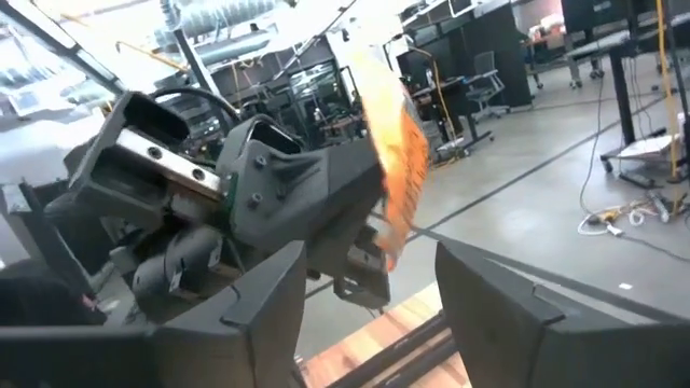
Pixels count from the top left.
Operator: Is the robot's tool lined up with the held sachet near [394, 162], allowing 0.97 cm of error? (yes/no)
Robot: no
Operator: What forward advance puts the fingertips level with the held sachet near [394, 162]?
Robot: about 1.0 in
